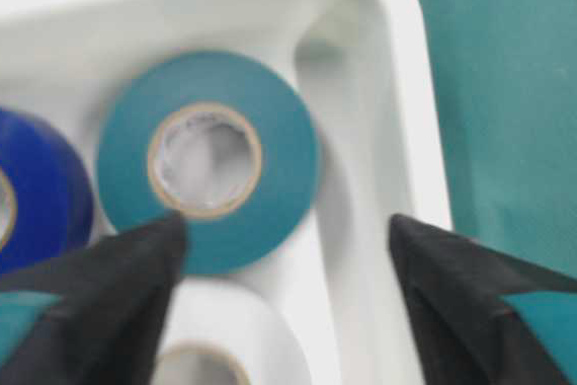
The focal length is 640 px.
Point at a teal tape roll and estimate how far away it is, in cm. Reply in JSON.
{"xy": [231, 89], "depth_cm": 19.6}
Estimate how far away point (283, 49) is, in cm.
20.3
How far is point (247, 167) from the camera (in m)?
0.201
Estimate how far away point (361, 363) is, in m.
0.211
